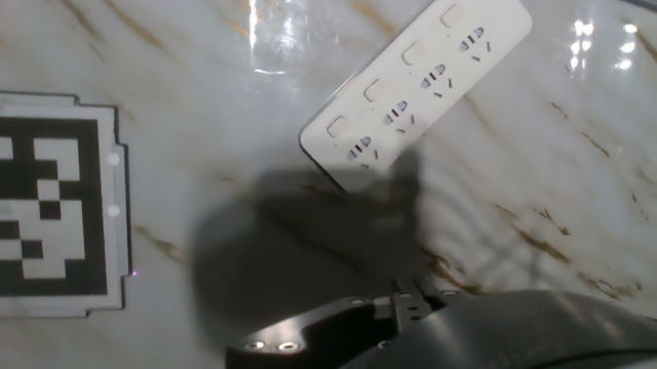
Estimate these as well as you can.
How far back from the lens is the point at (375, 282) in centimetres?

about 44.1 centimetres

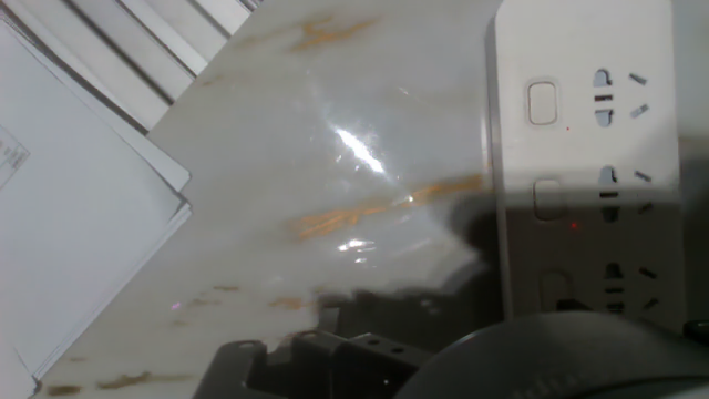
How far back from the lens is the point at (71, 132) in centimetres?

about 26.4 centimetres

